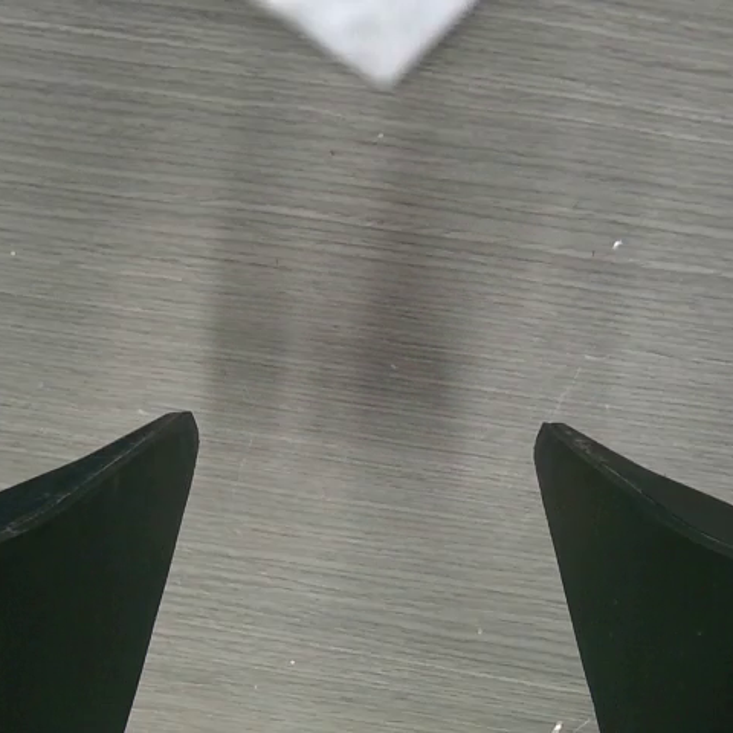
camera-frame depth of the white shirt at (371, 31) 20.3 centimeters.
